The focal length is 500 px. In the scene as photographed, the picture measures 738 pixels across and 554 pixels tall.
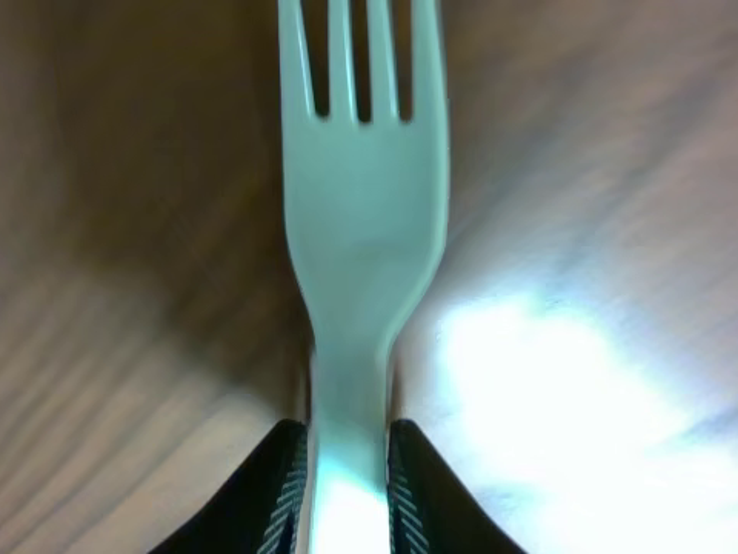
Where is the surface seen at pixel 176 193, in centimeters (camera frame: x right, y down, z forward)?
(-3.2, -1.4, 8.2)

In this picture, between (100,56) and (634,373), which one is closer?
(100,56)

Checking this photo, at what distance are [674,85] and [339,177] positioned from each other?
5.2cm

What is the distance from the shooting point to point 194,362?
0.316 feet

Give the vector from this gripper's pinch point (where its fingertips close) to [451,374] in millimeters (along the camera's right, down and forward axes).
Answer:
(21, -16, 1)

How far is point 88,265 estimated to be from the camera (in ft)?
0.29

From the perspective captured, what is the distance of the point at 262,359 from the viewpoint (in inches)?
3.77

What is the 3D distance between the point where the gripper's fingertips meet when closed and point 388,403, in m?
0.01

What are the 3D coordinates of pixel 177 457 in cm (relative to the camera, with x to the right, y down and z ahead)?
(-4.2, 3.9, 10.6)

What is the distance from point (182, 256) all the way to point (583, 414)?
0.08 meters

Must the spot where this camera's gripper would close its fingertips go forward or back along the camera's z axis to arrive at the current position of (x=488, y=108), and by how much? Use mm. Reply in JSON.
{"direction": "back", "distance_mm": 18}

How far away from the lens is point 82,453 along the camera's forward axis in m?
0.11

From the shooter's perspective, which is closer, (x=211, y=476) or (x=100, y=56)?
(x=100, y=56)

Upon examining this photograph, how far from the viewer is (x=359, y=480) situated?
10.2cm

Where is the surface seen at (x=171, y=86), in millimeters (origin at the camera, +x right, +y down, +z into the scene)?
(-31, -29, 75)

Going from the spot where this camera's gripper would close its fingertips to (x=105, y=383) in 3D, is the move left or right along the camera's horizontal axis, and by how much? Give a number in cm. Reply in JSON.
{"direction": "left", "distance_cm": 4.9}

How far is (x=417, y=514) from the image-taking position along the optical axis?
70 millimetres

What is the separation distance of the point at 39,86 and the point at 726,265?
0.12 metres

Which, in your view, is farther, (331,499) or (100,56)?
(331,499)

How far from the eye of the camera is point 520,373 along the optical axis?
9.6 cm

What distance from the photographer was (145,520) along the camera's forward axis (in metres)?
0.12

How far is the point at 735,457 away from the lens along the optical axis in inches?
4.11

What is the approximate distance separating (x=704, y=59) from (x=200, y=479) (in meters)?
0.12

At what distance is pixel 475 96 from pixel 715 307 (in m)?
0.06

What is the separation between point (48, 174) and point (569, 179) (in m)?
0.09
